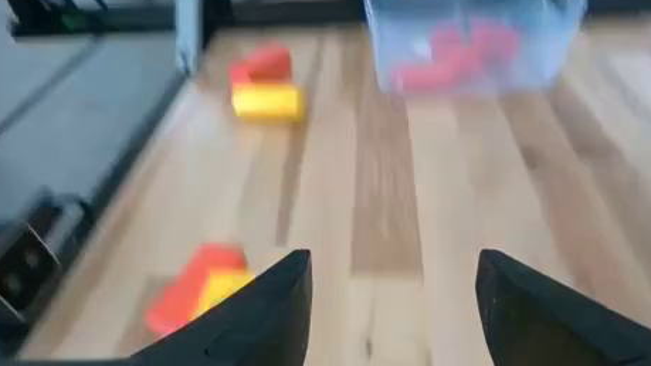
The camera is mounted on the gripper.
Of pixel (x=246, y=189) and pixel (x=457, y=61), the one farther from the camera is pixel (x=457, y=61).
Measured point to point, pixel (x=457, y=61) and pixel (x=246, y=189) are 9 in apart.
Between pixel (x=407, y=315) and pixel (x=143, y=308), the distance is 6 in.
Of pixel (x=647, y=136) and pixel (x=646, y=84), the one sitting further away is pixel (x=646, y=84).
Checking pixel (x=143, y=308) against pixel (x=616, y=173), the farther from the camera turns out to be pixel (x=616, y=173).
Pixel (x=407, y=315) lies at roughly 10 in from the camera.
